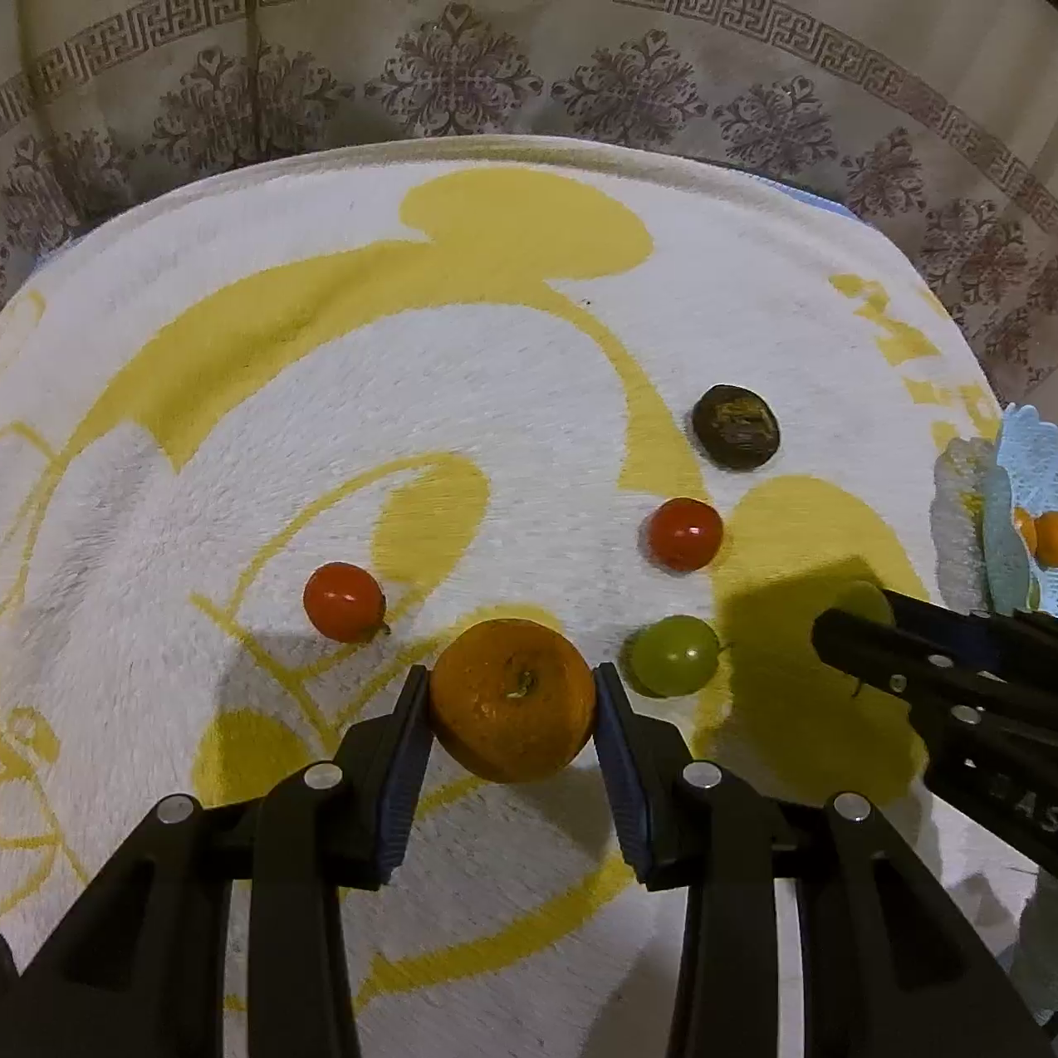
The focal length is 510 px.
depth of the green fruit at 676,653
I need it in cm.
15.6 cm
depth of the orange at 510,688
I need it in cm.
10.1 cm
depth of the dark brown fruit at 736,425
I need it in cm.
19.6 cm
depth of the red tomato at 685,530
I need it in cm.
17.5 cm
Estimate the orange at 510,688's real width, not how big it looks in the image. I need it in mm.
35 mm
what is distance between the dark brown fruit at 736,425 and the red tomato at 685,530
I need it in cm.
5.9 cm
